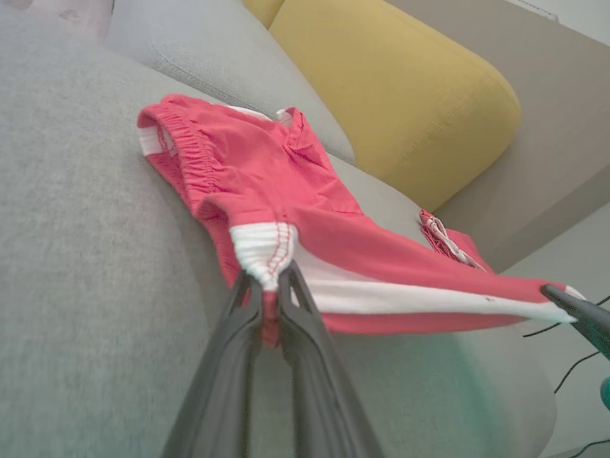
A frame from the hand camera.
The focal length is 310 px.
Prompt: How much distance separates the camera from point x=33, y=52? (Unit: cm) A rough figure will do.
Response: Roughly 21 cm

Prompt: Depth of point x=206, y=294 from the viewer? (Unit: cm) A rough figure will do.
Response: Roughly 17 cm

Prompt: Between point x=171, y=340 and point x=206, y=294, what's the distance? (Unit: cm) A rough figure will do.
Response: Roughly 3 cm

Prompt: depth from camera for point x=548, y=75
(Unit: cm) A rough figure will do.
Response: Roughly 89 cm

